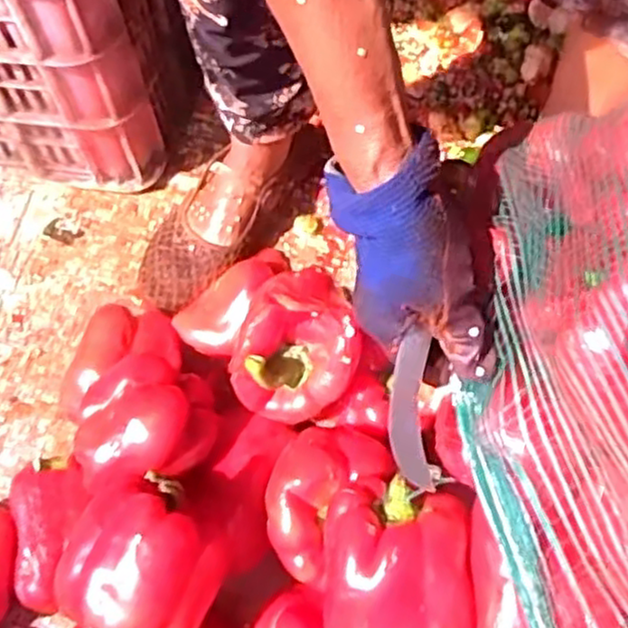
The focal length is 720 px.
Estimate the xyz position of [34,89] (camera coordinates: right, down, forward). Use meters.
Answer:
(-0.254, -0.206, 0.641)

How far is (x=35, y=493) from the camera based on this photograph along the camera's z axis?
547mm

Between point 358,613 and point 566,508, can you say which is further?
point 358,613

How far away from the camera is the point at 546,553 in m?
0.38

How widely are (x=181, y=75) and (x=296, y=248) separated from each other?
23.1cm

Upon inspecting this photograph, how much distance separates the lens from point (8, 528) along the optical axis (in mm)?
553

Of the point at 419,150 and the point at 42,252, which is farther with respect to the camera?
the point at 42,252

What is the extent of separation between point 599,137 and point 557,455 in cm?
16.9

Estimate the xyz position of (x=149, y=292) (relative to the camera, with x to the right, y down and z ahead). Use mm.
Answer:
(-148, -23, 662)

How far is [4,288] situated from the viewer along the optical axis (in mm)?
701

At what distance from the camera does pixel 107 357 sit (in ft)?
1.93

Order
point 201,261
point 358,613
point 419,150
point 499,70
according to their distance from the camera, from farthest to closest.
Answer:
point 499,70
point 201,261
point 358,613
point 419,150

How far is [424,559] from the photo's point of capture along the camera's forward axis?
1.383 feet

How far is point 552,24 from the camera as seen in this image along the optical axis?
2.627 ft

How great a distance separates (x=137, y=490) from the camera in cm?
47.8

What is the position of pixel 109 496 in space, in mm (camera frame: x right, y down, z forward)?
(-126, 109, 476)

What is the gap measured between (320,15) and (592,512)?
0.851 feet

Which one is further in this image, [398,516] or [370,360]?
[370,360]

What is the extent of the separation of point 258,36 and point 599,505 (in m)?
0.37

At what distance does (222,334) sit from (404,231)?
0.920 feet

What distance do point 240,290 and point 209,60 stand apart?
0.19m

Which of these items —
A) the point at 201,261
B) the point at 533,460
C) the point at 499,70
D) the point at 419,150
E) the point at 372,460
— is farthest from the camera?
the point at 499,70

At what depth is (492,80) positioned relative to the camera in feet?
2.52
